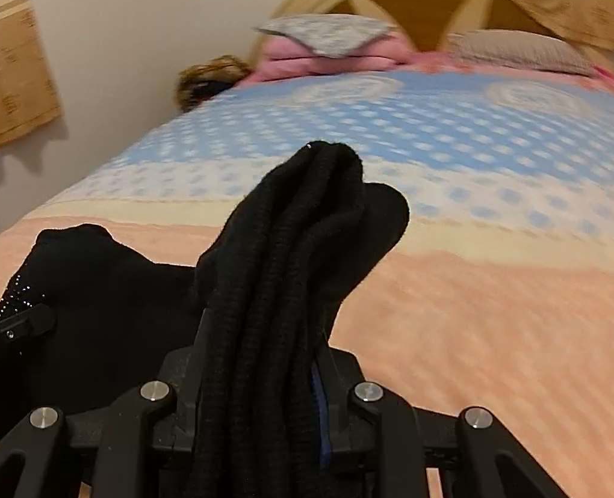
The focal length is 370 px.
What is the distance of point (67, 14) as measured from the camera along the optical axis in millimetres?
1215

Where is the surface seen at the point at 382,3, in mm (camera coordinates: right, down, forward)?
(386, -1106, 1412)

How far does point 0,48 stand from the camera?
0.917 metres

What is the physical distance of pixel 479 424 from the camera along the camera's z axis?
0.069 m

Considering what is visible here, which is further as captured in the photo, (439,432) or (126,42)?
(126,42)

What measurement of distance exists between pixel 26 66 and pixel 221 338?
1.658 meters

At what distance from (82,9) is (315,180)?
1.963 metres

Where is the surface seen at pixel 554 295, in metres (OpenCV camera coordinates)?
(0.230, 0.046, 0.286)

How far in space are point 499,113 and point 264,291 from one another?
81.3cm

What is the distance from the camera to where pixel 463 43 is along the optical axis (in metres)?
1.259

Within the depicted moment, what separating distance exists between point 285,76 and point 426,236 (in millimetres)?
1122

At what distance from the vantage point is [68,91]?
134.1 cm

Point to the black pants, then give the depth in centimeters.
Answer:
(295, 242), 9.8 centimeters

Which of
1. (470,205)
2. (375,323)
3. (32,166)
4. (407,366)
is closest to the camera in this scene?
(407,366)

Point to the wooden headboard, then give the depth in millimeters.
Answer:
(421,9), 1362 millimeters

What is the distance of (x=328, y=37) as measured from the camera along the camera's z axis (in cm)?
116.6

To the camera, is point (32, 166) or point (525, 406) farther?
point (32, 166)

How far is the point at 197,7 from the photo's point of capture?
1.757 meters

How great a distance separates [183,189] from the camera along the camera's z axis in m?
0.596

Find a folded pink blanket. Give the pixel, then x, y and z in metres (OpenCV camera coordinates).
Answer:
[302, 59], at (-0.001, -0.696, 1.249)

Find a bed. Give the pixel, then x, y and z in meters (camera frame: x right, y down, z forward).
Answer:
(524, 290), at (0.202, 0.041, 0.300)
